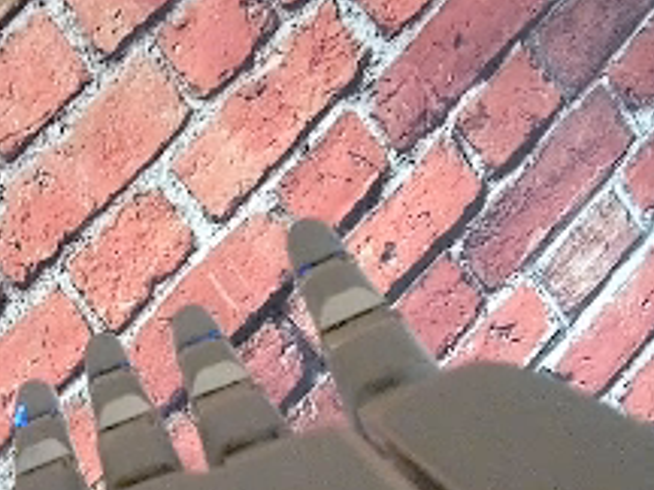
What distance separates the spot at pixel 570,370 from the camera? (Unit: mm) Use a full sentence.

The spot at pixel 570,370 appears at a camera distance of 682 millimetres.

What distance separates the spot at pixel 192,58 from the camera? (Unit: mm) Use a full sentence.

The spot at pixel 192,58 appears at a camera distance of 514 millimetres.

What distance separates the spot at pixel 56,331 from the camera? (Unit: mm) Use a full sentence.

The spot at pixel 56,331 appears at a camera distance of 455 millimetres.

